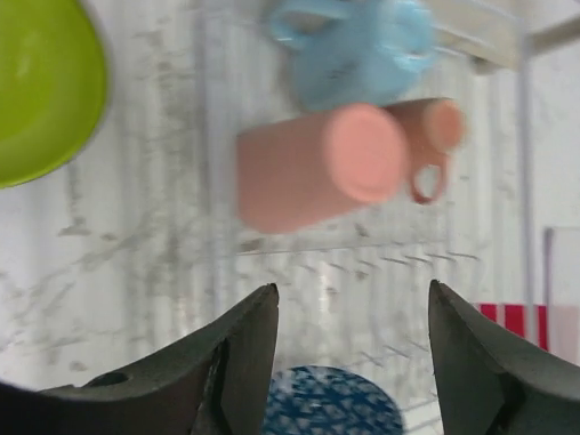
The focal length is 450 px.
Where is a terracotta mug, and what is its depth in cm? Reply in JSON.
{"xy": [319, 166], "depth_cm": 25.4}
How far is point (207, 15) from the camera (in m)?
0.356
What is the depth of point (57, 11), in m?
0.271
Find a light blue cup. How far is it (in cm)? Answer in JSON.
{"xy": [375, 48], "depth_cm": 30.5}
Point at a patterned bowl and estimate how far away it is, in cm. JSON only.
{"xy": [333, 426], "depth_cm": 35.1}
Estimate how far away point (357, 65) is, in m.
0.320
